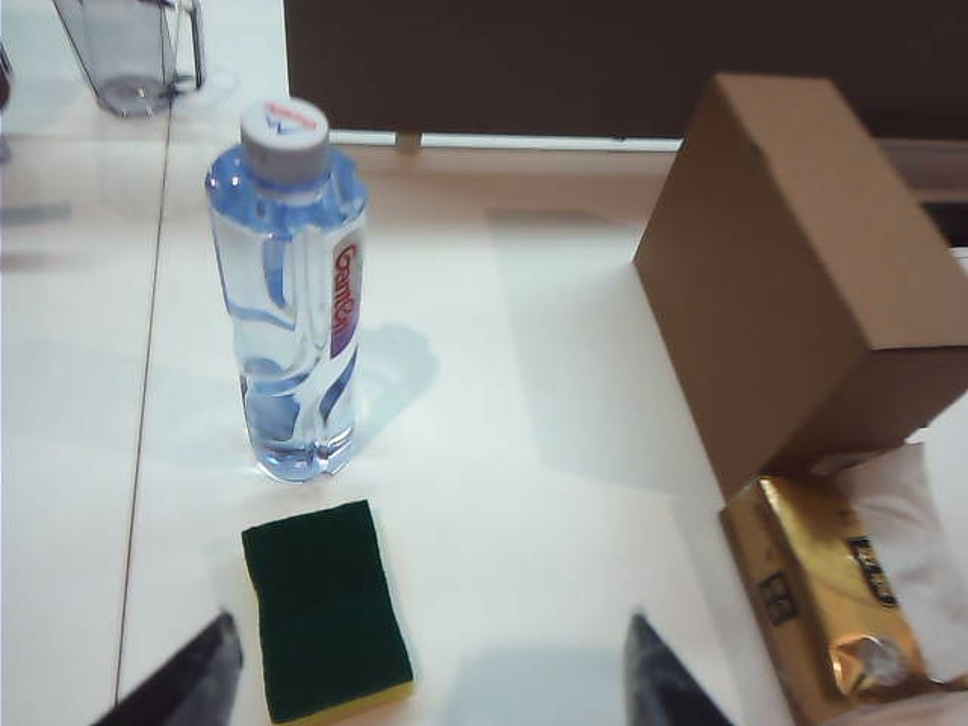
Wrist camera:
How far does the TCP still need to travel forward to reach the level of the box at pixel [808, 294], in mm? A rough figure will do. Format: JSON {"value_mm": 283}
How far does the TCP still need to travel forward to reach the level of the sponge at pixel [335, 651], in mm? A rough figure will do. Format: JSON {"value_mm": 168}
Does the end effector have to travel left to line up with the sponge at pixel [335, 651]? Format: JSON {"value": true}
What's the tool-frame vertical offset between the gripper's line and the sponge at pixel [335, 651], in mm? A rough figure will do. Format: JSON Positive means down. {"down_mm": 214}
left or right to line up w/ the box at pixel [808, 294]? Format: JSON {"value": "right"}
